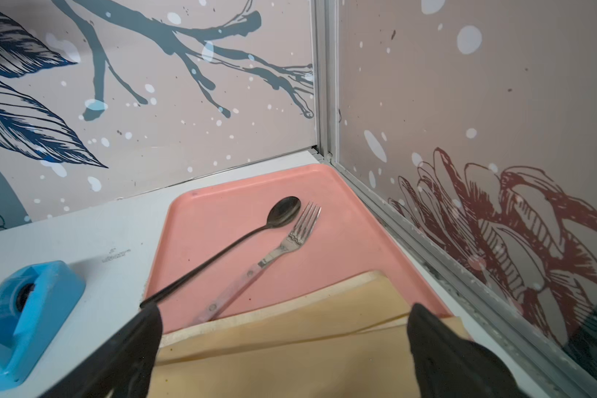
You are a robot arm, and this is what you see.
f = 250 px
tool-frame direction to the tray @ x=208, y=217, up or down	Down.
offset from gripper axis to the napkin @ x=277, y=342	0.2 inches to the left, 4.8 inches down.
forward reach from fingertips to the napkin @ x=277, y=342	2.5 inches.
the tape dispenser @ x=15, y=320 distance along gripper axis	3.3 inches.
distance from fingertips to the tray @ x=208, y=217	11.5 inches.
